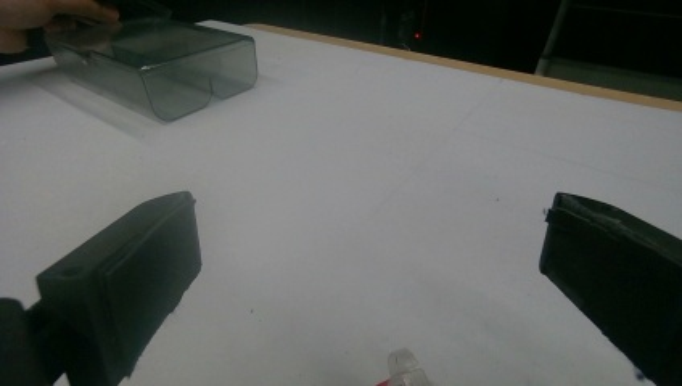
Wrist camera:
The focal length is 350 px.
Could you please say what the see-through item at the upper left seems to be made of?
It seems to be made of clear, grey-tinted plastic.
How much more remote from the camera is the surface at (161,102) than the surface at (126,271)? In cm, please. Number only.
23.9
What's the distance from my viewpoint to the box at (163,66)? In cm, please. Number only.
28.8
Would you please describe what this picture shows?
Two dark gripper fingers are open over a white tabletop, with a hand at the upper left touching a see-through, grey-tinted container and a small clear and red item at the bottom edge.
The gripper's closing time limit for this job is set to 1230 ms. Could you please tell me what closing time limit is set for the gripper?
The gripper's closing time limit is 1230 ms.
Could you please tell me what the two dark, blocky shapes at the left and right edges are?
Gripper fingers
